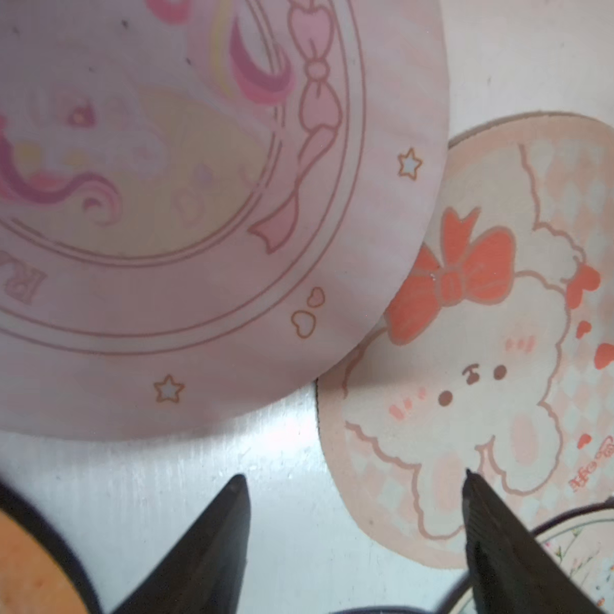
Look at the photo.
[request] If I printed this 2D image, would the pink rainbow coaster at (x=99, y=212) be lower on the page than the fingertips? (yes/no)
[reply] No.
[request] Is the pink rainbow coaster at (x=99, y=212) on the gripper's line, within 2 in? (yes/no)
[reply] no
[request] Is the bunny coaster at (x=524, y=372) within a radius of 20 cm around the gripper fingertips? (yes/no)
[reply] yes
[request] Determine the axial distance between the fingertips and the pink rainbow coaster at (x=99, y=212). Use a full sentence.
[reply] In the gripper's forward direction, the gap from the tips to the pink rainbow coaster at (x=99, y=212) measures 2.6 cm.
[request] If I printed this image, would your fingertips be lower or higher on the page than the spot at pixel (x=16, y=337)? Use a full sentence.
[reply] The fingertips are lower in the image.
